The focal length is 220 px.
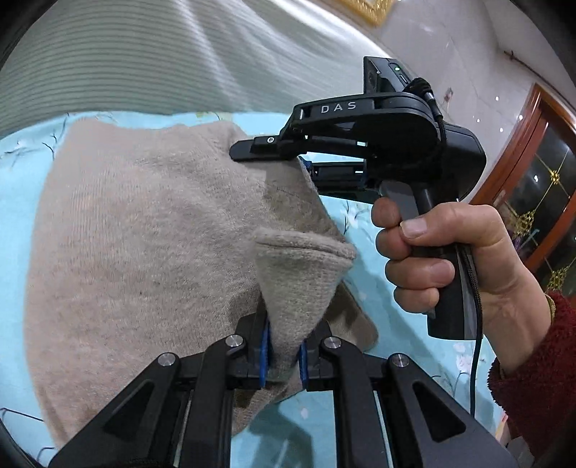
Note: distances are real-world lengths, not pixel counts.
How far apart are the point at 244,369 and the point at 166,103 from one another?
371 millimetres

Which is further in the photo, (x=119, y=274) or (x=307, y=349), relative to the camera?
(x=119, y=274)

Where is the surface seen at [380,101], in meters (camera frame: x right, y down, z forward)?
(0.048, -0.070, 0.088)

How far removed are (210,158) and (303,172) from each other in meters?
0.074

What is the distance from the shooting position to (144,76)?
0.700 feet

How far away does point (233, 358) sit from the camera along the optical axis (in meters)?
0.076

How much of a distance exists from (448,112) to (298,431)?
69.18 inches

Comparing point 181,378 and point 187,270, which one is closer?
point 181,378

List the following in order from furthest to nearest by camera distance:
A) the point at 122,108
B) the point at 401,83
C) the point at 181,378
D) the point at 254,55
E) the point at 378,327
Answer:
the point at 254,55, the point at 122,108, the point at 378,327, the point at 401,83, the point at 181,378

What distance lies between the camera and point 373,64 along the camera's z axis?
12.9cm

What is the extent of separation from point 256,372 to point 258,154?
0.142 m

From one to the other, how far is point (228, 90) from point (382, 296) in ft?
1.306

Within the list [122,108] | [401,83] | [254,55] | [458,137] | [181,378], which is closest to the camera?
[181,378]

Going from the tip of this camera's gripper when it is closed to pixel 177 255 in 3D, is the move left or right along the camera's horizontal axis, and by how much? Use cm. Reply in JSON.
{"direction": "left", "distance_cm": 7.2}

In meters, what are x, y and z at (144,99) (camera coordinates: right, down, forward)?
(-0.216, -0.216, 0.240)

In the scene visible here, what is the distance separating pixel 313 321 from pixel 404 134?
103 mm

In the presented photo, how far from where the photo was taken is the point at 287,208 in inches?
6.16

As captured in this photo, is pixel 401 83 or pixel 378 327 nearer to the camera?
pixel 401 83

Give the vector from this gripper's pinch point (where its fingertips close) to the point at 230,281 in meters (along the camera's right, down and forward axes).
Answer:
(-0.036, -0.008, 0.013)

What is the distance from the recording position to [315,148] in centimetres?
13.7

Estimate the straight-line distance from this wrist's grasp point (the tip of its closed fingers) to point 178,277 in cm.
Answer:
7.2

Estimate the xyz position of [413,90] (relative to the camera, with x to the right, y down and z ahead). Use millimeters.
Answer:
(80, -94, 98)

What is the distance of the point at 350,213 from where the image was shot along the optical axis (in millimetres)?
296

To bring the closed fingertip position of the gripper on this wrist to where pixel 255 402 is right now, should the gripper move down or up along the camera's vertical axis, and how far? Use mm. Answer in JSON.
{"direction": "down", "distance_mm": 58}

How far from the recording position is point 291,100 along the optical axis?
1.357 ft

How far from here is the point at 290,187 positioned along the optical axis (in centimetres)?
15.7

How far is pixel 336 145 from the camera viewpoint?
12.9cm
